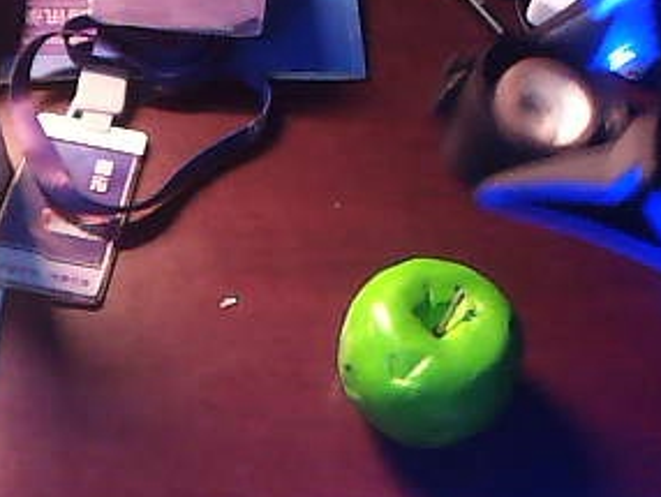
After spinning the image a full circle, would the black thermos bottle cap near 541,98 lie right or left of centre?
right
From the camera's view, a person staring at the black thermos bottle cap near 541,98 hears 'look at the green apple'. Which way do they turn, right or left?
left
